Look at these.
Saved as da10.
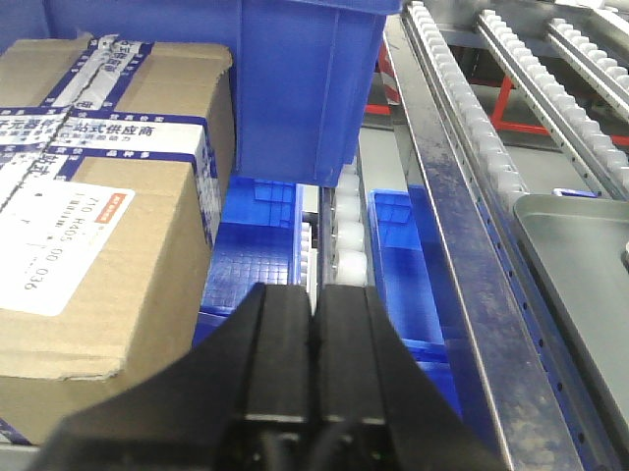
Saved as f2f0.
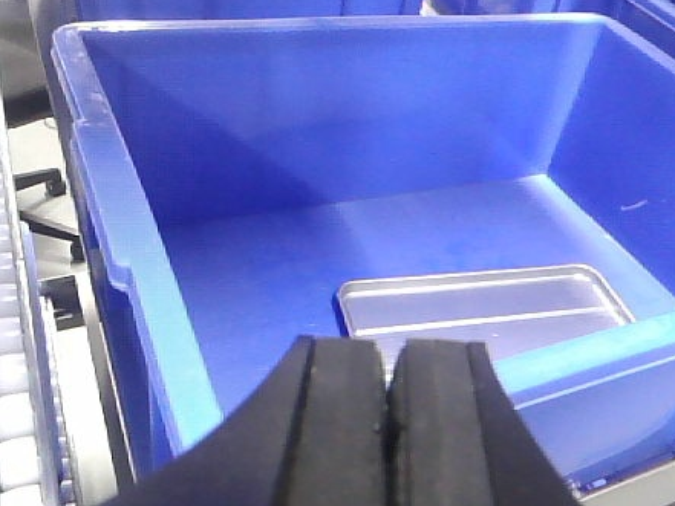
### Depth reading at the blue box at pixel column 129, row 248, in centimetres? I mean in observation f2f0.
The depth at the blue box at pixel column 129, row 248 is 33.4 centimetres.

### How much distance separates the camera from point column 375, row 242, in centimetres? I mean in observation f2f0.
The distance between the lens and point column 375, row 242 is 62.8 centimetres.

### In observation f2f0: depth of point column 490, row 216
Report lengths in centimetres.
Point column 490, row 216 appears at a camera distance of 67.1 centimetres.

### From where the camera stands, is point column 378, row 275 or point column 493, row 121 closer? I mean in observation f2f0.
Of point column 378, row 275 and point column 493, row 121, nearest the camera position is point column 378, row 275.

